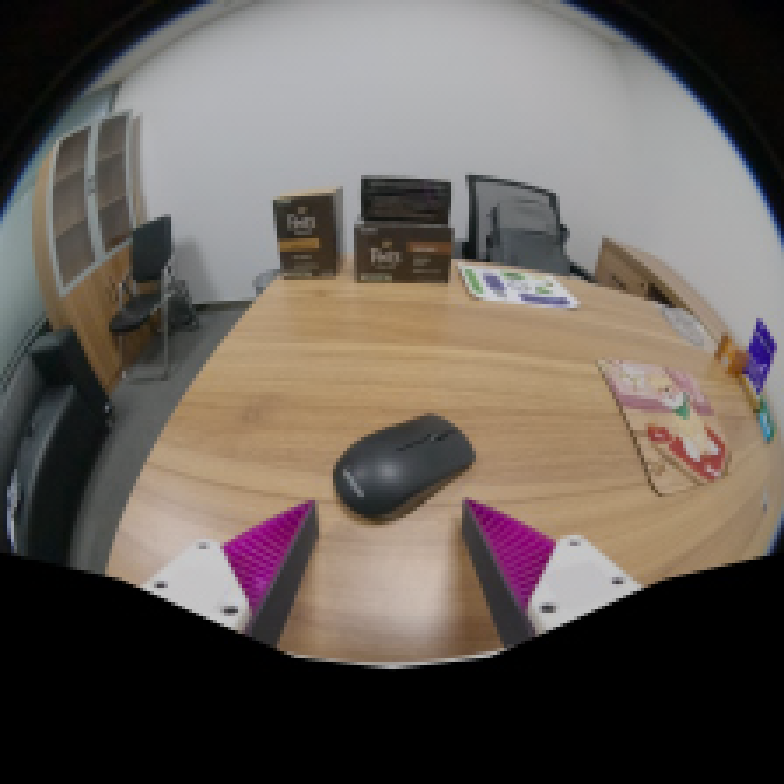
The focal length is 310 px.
The black mouse is approximately 0.059 m in width.
The estimated depth of the black mouse from the camera is 0.196 m.
